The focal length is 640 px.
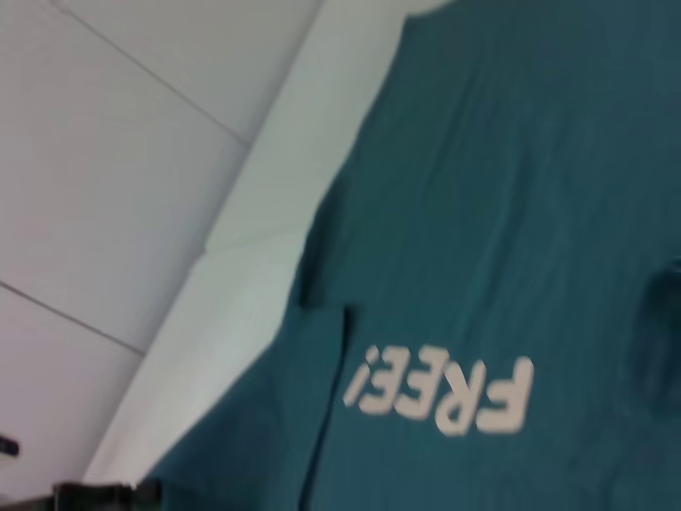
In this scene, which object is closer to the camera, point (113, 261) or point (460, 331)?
point (460, 331)

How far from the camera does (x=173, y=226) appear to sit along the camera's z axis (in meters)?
1.01

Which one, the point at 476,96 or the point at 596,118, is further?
the point at 476,96

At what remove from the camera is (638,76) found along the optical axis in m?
0.46

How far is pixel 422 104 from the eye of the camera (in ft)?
2.24

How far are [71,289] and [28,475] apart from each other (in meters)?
0.26

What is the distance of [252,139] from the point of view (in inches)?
43.44

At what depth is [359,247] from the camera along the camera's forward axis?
62.6cm

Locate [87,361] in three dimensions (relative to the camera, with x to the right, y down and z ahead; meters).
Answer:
(-0.370, 0.147, 0.929)

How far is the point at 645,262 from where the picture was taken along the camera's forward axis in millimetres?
371

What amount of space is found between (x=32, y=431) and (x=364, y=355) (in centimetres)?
58.8

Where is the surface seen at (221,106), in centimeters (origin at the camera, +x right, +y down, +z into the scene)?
(-20.7, -25.2, 107.2)

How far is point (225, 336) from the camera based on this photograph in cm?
75.7

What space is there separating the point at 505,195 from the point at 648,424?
0.731 feet

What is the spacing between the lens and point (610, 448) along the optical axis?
0.33 metres

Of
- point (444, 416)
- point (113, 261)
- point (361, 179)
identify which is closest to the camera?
point (444, 416)

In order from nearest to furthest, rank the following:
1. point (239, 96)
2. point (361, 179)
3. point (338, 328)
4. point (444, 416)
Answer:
point (444, 416)
point (338, 328)
point (361, 179)
point (239, 96)

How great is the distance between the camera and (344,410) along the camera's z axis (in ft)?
1.67

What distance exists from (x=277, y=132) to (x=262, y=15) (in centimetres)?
24.5

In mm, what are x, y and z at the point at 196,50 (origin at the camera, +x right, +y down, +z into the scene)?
(-244, -337, 1051)

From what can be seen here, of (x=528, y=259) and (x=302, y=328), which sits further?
(x=302, y=328)

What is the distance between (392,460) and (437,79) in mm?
413

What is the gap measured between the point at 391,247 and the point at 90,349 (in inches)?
21.86
